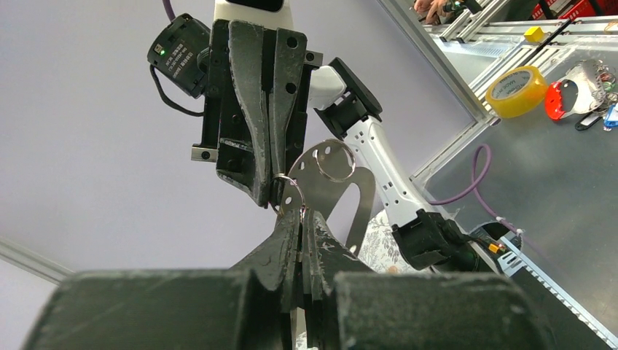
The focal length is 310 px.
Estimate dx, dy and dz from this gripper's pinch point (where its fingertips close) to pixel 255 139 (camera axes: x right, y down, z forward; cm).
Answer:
(-2.6, -3.9, 1.4)

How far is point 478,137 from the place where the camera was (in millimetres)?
704

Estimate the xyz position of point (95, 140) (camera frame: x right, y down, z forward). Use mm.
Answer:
(-478, -84, 688)

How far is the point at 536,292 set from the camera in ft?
1.383

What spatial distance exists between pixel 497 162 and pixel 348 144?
1.020ft

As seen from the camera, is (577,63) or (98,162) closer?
(577,63)

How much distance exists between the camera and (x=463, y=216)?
60.0 cm

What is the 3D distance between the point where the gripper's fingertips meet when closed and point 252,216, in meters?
0.680

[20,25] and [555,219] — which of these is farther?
[20,25]

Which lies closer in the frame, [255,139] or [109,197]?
[255,139]

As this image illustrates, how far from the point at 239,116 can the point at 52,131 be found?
692 mm

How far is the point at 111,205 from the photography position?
75.8cm

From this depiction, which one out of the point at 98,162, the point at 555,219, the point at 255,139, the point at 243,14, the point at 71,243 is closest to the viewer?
the point at 255,139

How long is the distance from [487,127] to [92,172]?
2.986ft

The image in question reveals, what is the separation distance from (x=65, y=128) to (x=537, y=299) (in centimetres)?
91.5

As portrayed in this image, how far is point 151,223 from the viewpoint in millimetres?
789

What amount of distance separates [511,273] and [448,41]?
941mm

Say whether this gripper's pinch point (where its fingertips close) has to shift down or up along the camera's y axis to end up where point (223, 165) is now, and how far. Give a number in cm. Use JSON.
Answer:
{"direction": "up", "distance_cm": 2.7}

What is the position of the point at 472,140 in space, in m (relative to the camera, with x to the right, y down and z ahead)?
(0.372, -0.087, 0.714)

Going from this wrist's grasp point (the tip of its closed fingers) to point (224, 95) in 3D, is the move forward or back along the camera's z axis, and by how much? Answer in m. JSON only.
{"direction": "forward", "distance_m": 0.056}

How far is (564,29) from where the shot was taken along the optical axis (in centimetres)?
71.1

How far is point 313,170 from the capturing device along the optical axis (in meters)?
0.154

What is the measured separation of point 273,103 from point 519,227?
492 mm

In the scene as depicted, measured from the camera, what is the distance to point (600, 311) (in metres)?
0.363

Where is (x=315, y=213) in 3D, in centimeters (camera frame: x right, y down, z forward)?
(0.2, 1.5, 13.4)

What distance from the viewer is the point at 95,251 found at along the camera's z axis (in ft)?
2.642

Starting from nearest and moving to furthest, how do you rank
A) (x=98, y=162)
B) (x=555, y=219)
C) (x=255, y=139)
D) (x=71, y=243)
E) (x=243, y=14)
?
1. (x=255, y=139)
2. (x=243, y=14)
3. (x=555, y=219)
4. (x=98, y=162)
5. (x=71, y=243)
